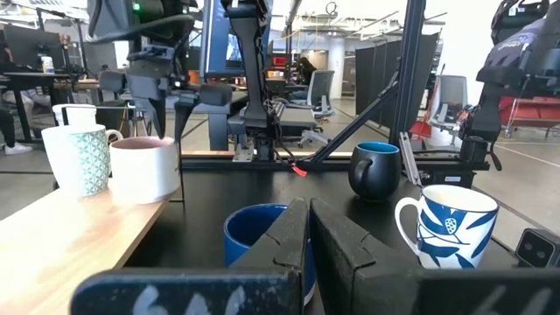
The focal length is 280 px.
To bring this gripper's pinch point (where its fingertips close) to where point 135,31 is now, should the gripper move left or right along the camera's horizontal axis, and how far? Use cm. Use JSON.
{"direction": "left", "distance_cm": 18.2}

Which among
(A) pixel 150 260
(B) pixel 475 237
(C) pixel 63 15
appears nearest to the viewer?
(B) pixel 475 237

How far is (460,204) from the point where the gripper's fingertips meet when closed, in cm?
31.5

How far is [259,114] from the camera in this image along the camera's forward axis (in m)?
0.690

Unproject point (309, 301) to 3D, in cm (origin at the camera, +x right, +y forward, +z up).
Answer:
(3.1, 32.7, -16.4)

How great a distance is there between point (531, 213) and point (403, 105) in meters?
2.471

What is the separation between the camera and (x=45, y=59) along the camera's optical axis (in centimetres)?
348.3

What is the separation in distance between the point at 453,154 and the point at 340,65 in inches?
161.27

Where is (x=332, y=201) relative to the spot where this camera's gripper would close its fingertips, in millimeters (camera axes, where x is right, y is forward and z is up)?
(93, 478, -67)

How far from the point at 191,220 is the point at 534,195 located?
3.358m

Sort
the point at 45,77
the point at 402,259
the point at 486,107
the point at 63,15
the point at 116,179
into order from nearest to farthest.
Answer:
the point at 402,259
the point at 116,179
the point at 486,107
the point at 45,77
the point at 63,15

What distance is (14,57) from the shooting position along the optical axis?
10.609 feet

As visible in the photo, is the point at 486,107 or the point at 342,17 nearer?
the point at 486,107

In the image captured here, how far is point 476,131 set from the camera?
0.661 metres

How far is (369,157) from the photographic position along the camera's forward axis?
0.556 meters

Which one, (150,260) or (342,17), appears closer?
(150,260)

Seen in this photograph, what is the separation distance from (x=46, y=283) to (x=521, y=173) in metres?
4.179

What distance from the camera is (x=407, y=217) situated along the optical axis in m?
0.532

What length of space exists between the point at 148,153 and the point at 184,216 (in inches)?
5.50

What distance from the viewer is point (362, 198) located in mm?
602

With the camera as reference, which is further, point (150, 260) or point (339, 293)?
point (150, 260)

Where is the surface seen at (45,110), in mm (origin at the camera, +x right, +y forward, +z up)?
(-3116, 3679, 650)

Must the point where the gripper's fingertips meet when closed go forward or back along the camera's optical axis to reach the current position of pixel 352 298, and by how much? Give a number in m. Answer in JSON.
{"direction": "back", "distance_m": 0.048}

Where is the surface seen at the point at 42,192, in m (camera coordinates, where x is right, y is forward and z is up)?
(-2.156, 2.517, -0.286)

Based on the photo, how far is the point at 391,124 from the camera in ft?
2.458

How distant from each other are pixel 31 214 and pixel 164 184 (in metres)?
0.183

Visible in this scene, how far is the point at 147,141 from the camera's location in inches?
19.27
